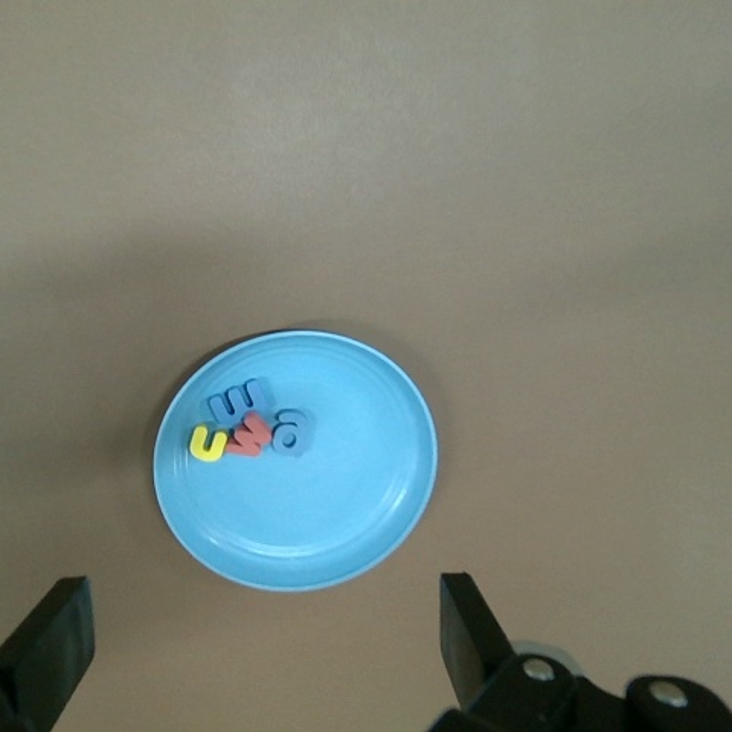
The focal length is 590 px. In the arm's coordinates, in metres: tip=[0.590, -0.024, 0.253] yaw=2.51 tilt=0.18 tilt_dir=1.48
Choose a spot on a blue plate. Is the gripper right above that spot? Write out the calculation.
Blue plate: at (342, 513)
Where the gripper would land: (251, 358)
Offset right in the image ≈ 0.064 m
Offset up in the image ≈ -0.124 m
Image right, in the arm's axes = (cos(yaw), sin(yaw)) = (cos(2.51), sin(2.51)) = (-0.807, 0.590)
Image up, in the arm's axes = (-sin(yaw), cos(yaw)) = (-0.590, -0.807)
Move = offset right * image right + offset up * image up = 0.064 * (-0.807, 0.590) + (-0.124) * (-0.590, -0.807) = (0.022, 0.138) m
Goal = tip + move = (0.590, -0.024) + (0.022, 0.138) = (0.612, 0.114) m
Length of the move = sqrt(0.022^2 + 0.138^2) = 0.140 m
Lined up (within 0.02 m)? 0.140 >= 0.02, so no
